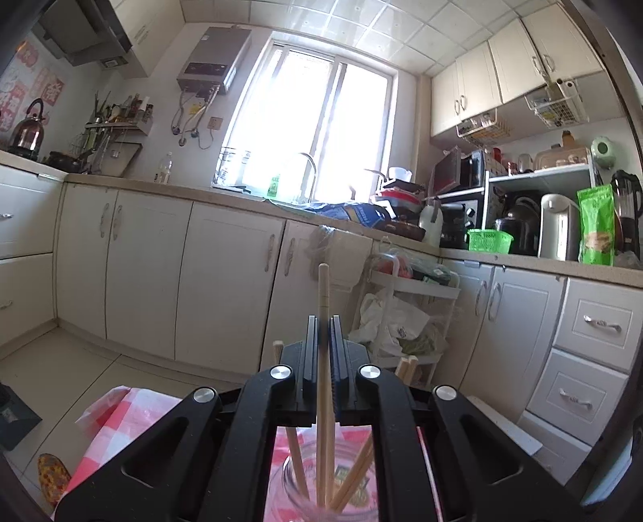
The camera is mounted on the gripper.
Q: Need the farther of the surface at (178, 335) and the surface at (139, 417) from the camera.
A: The surface at (178, 335)
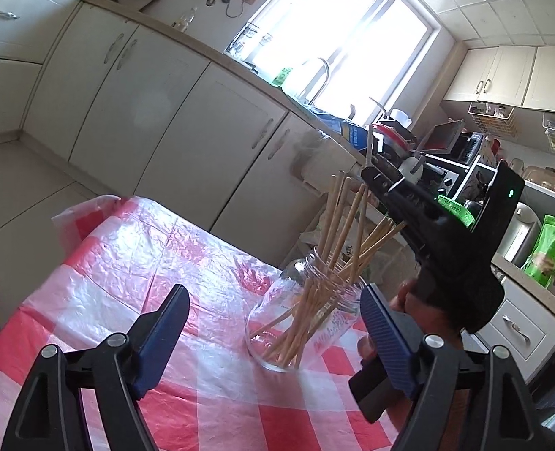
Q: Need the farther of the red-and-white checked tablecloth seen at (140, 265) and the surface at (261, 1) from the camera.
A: The surface at (261, 1)
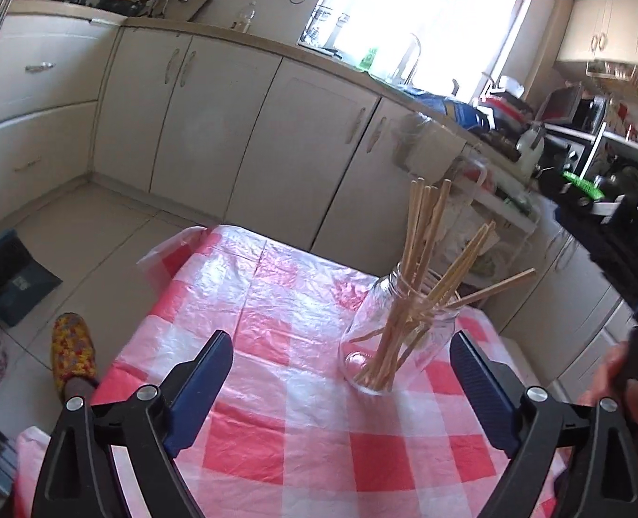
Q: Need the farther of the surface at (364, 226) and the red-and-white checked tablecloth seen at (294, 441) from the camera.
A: The surface at (364, 226)
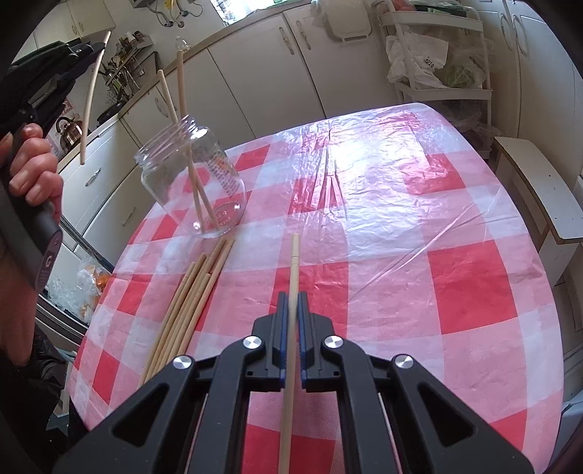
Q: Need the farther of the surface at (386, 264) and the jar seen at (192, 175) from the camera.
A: The jar seen at (192, 175)
